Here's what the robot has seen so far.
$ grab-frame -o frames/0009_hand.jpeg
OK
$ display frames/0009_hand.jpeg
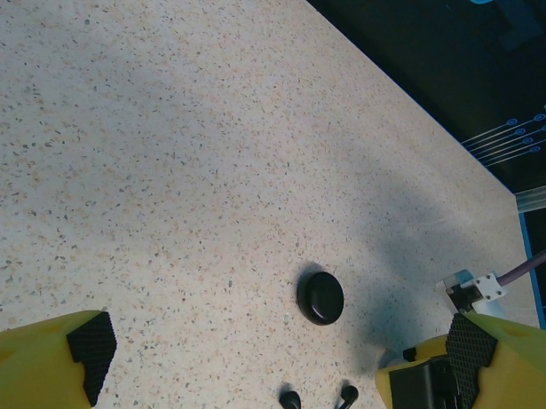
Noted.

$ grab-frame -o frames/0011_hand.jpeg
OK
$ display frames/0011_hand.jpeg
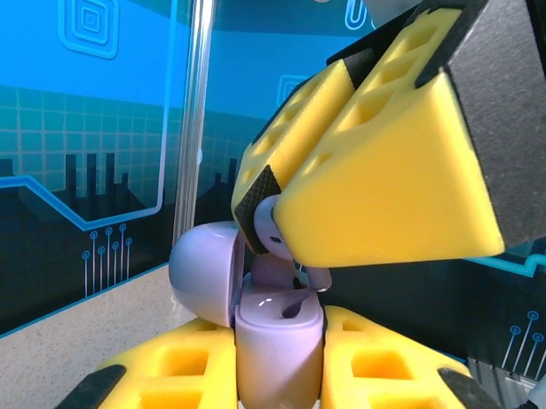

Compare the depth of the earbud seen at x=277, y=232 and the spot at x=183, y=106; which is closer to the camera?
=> earbud seen at x=277, y=232
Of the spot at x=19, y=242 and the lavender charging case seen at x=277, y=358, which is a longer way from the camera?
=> spot at x=19, y=242
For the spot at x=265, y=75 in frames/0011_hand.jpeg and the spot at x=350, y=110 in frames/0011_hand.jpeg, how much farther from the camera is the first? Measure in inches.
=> 28
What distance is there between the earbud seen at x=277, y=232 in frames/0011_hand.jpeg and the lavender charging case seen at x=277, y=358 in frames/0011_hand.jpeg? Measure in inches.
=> 1
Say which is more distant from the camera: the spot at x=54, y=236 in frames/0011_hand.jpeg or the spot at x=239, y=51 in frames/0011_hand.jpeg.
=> spot at x=239, y=51 in frames/0011_hand.jpeg
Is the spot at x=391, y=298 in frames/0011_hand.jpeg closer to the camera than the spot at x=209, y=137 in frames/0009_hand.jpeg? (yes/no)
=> no
